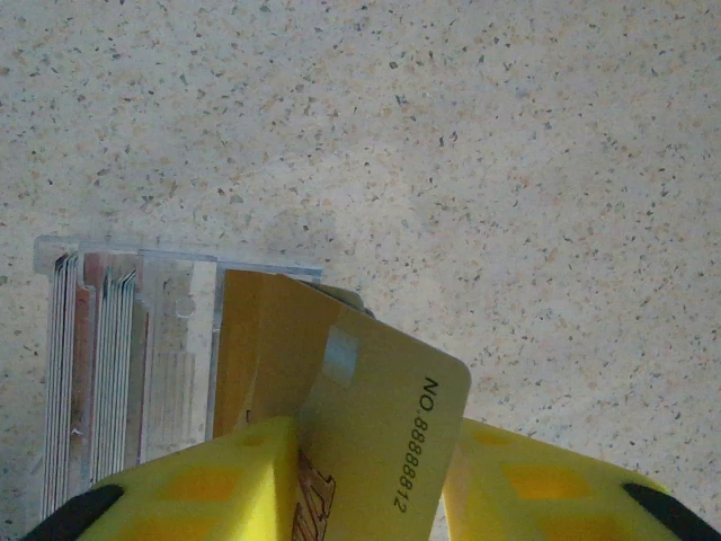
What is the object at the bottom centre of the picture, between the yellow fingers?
It is a gold-coloured plastic card with a number printed on it.
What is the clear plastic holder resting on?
The clear plastic holder is resting on a pale speckled surface.
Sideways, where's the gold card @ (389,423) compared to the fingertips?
Right by 0.004 metres.
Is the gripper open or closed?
The gripper's yellow fingers are partly open, with a gap between them.
